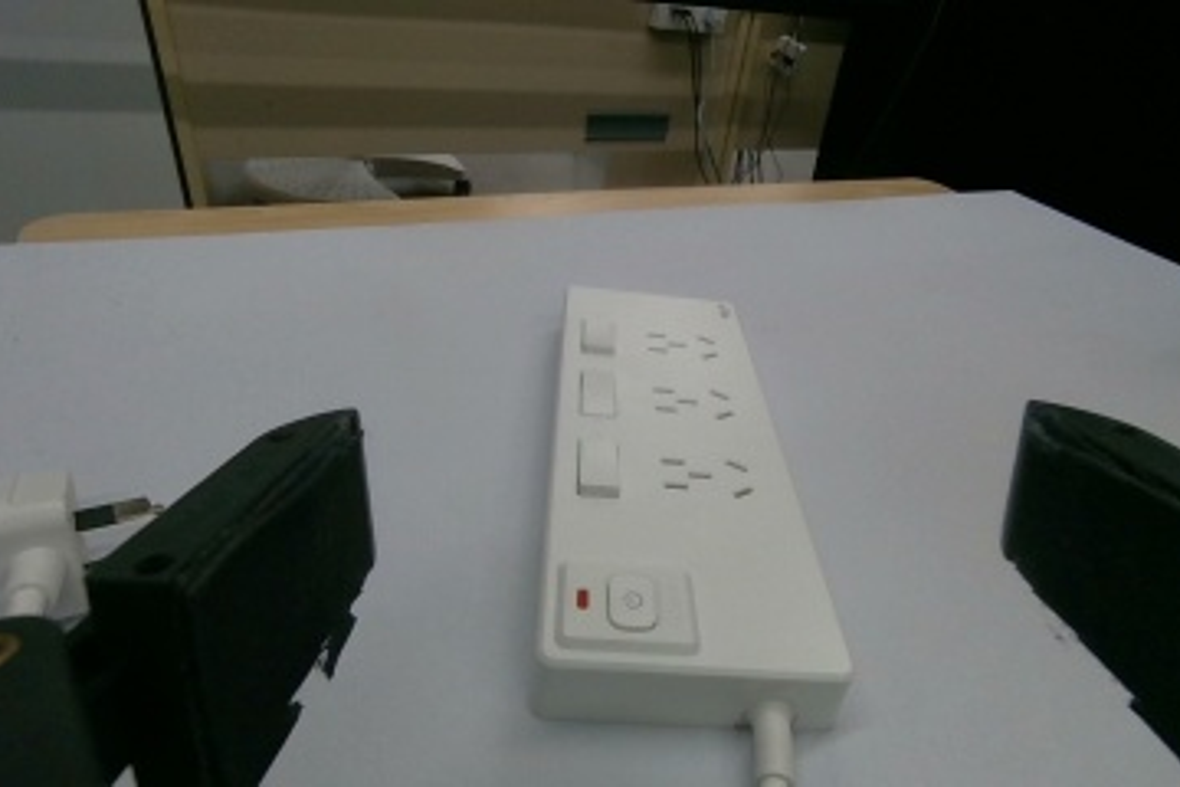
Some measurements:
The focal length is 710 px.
Q1. Imagine showing someone this image flipped left-to-right; which object would they see farther right, the strip or the plug?
A1. the plug

Q2. If someone pokes the right side of the plug from the camera's perspective, does it slide farther or closer with respect to the strip?
A2. farther

